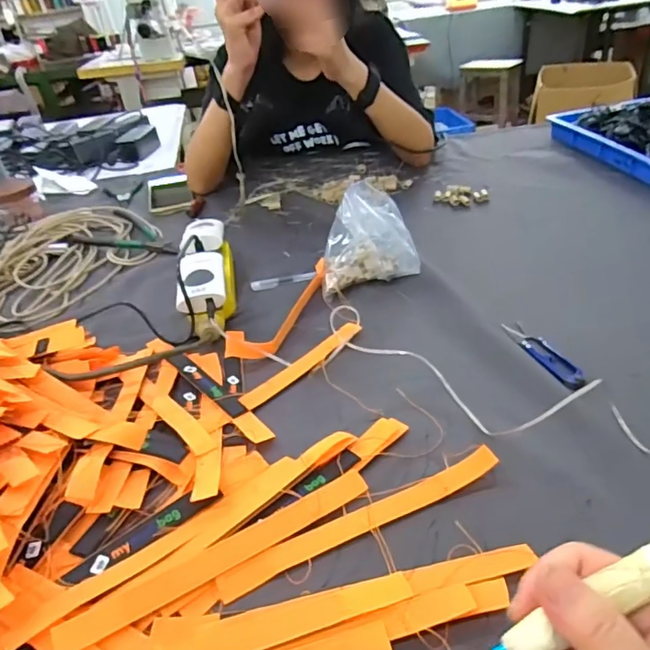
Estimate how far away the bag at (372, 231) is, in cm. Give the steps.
Edge pixels: (362, 181), (361, 283)
Physical size ≈ 12.9 cm
Size in pixels = √((362 - 361)² + (283 - 181)²) = 102 px
Focal length ≈ 520 px
Depth = focal length × physical size / size in pixels = 520 × 12.9 / 102 = 65.8 cm
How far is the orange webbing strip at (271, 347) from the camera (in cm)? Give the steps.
Edge pixels: (223, 355), (323, 278)
Physical size ≈ 15.0 cm
Size in pixels = √((323 - 223)² + (355 - 278)²) = 126 px
Depth = focal length × physical size / size in pixels = 520 × 15.0 / 126 = 61.9 cm
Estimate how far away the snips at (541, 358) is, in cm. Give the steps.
Edge pixels: (503, 324), (579, 389)
Physical size ≈ 9.9 cm
Size in pixels = √((579 - 503)² + (389 - 324)²) = 100 px
Depth = focal length × physical size / size in pixels = 520 × 9.9 / 100 = 51.5 cm
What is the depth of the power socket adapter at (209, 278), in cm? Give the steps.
Edge pixels: (206, 218), (206, 338)
Physical size ≈ 15.0 cm
Size in pixels = 338 - 218 = 120 px
Depth = focal length × physical size / size in pixels = 520 × 15.0 / 120 = 65.0 cm
